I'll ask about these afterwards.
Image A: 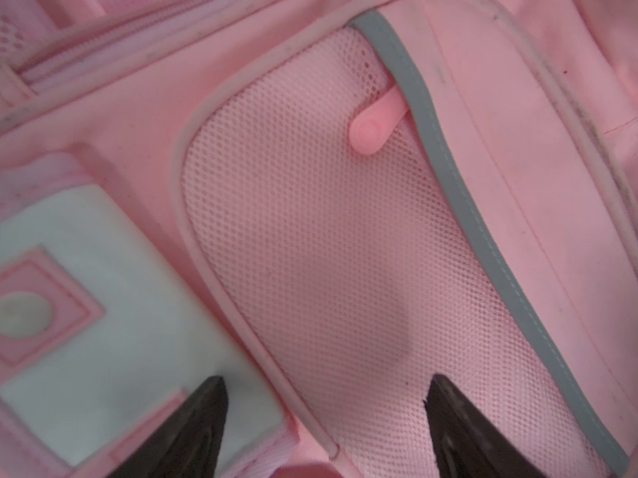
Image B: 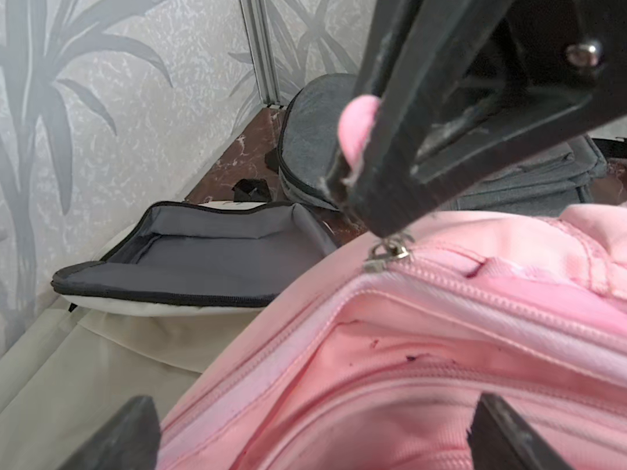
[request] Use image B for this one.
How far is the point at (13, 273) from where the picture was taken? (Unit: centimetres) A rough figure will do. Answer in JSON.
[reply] {"value_cm": 43}
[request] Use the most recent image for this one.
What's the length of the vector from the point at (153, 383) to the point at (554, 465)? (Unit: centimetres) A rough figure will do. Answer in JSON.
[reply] {"value_cm": 37}
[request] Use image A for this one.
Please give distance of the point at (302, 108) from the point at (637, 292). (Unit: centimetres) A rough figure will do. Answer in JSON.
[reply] {"value_cm": 17}
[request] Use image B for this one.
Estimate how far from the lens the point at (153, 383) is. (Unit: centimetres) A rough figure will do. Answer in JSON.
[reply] {"value_cm": 38}
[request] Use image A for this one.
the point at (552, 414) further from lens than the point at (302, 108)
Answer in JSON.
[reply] {"value": true}
